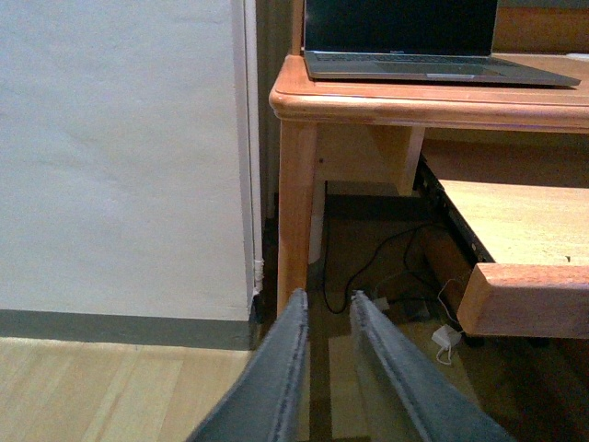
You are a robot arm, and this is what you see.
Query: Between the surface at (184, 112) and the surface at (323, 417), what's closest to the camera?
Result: The surface at (184, 112)
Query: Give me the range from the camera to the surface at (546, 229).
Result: 301 mm
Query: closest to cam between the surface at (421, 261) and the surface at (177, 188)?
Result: The surface at (177, 188)
